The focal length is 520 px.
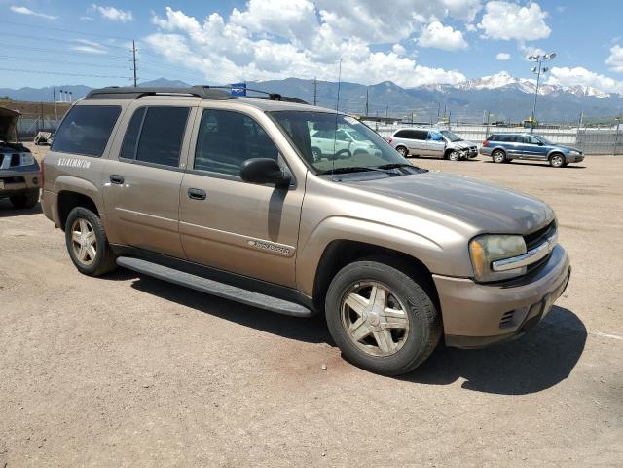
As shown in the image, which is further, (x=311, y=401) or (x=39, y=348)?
(x=39, y=348)

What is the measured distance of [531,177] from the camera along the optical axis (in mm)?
18719

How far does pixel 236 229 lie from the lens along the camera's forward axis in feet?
13.2

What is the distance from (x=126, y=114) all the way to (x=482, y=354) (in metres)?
3.89

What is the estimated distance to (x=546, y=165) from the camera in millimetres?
27047

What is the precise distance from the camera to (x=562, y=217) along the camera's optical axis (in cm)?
991

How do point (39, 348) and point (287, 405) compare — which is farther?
point (39, 348)

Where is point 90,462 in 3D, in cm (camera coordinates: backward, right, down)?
(-262, -112, 116)

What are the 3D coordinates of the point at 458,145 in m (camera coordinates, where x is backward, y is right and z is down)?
(-27.67, 7.89, -4.71)

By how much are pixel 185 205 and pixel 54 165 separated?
88.5 inches

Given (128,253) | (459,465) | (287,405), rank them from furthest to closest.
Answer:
1. (128,253)
2. (287,405)
3. (459,465)

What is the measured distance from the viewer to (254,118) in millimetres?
4102

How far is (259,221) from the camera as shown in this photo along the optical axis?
3.89 metres

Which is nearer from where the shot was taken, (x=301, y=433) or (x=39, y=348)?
(x=301, y=433)

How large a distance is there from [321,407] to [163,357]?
132cm

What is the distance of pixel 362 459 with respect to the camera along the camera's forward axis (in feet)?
8.77

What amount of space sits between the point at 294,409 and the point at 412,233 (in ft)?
4.26

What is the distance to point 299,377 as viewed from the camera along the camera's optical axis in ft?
11.6

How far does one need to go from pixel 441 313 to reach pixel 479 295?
0.97ft

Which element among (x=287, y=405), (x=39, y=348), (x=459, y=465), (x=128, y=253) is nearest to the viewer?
(x=459, y=465)

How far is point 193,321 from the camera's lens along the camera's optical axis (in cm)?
448

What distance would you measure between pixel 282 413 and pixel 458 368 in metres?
1.38

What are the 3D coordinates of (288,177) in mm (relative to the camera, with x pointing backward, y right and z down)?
(-3764, -166, -407)
